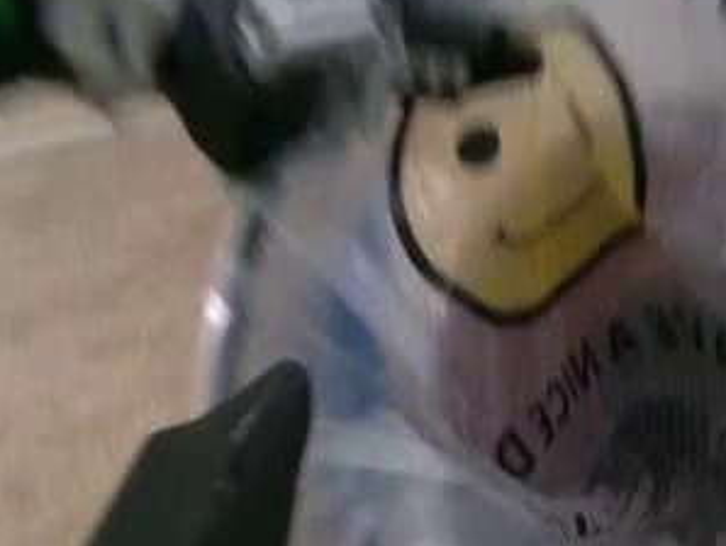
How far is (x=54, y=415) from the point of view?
3.262 ft

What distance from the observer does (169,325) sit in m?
1.150

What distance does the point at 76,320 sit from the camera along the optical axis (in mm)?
1205

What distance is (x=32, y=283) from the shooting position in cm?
134.2

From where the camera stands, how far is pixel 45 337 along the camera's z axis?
3.867 ft

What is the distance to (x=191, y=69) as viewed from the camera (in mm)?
229

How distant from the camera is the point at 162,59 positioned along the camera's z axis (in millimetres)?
230
